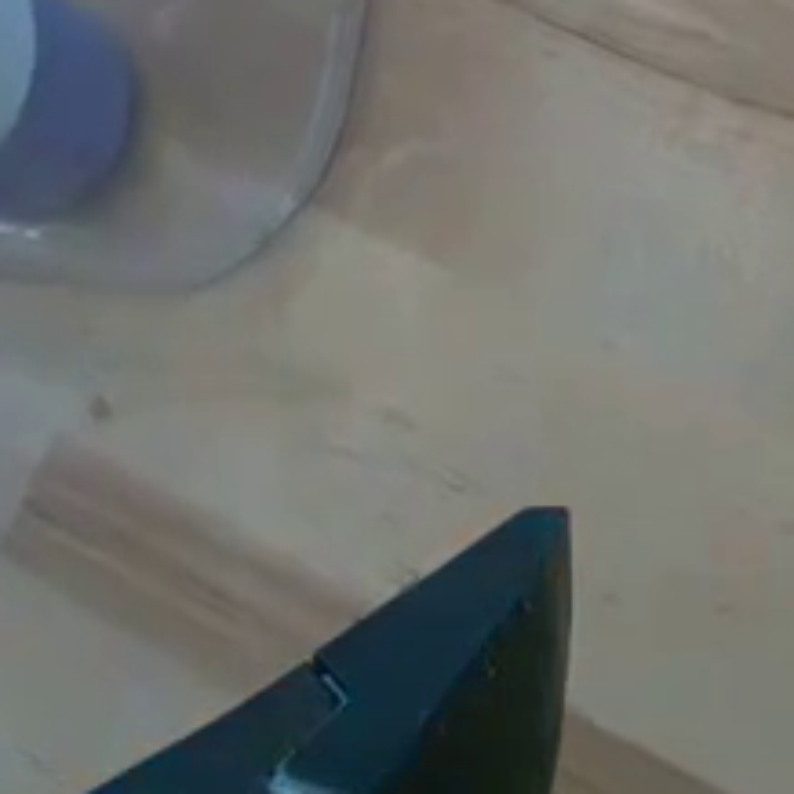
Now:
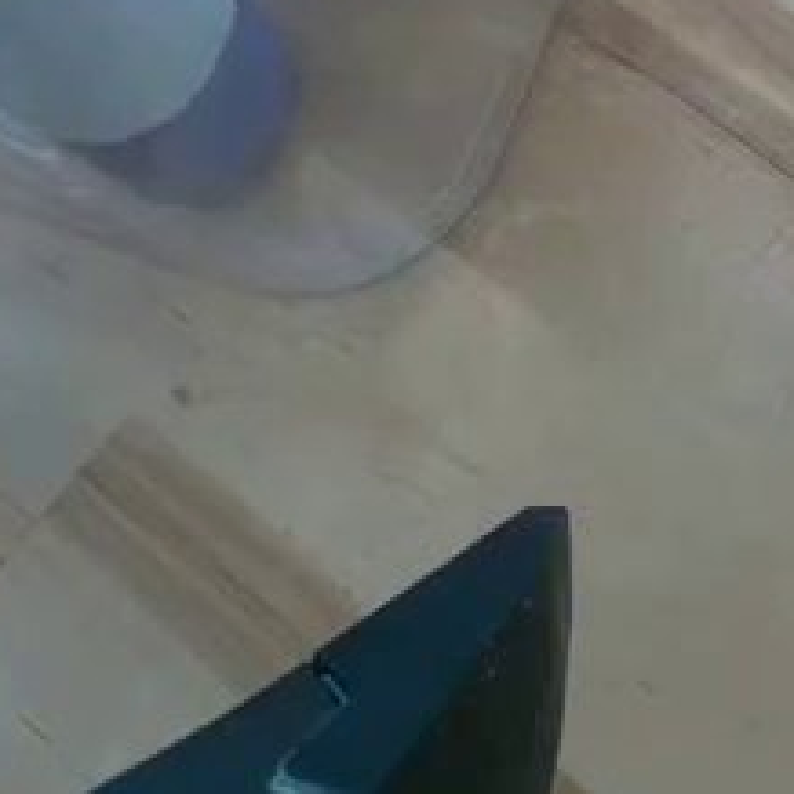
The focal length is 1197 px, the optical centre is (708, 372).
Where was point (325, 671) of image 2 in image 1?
on the gripper
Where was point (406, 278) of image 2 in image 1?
[287, 248]
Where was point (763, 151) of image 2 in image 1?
[610, 41]
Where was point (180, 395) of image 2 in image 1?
[97, 411]
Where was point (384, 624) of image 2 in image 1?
on the gripper
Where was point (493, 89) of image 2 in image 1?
[331, 40]
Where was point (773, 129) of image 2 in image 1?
[616, 16]
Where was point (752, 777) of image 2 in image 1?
[722, 659]
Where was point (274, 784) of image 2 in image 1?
on the gripper
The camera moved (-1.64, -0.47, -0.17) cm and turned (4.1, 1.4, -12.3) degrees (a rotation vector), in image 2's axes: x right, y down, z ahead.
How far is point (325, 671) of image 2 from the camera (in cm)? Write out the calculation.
Same point in image 1: it moves with the camera, so can't triangulate
Depth by eye: about 7.4 cm
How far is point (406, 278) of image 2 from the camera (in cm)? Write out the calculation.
Same point in image 1: (287, 248)
Lens distortion: small
Without the rotation = (287, 248) rotated by (-4.1, -1.4, 12.3) degrees = (284, 243)
Shift in x = 284 - 406 = -122 px
Pixels from centre = 284 - 708 = -424 px
Depth = (focal length * move right - pixels from centre * move ahead) / shift = (1197 * (-1.64) - (-424) * (-0.17)) / (-122) = (-1963.08 - 72.08) / (-122) = -2035.16 / (-122) = 16.7 cm
